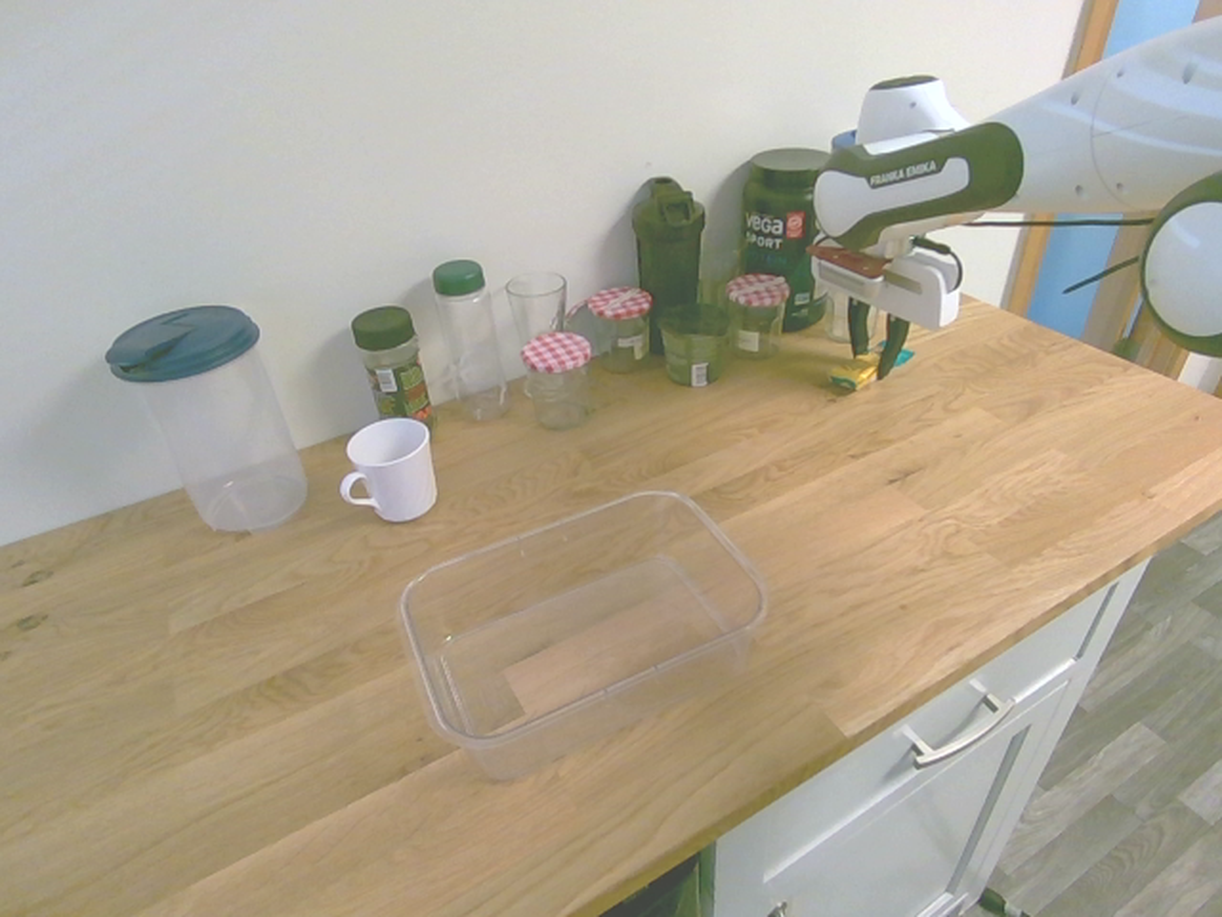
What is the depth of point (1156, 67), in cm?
44.3
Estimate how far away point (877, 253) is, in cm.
84.3
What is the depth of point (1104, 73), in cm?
49.0
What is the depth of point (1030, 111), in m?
0.530
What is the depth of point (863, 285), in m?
0.909
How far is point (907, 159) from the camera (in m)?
0.617
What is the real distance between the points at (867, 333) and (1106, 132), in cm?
49.9
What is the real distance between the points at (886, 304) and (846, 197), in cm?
23.1
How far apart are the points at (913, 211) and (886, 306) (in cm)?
27.7
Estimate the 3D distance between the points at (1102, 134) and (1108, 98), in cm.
2.1
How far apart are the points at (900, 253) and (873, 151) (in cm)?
17.4
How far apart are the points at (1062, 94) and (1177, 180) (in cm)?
10.7
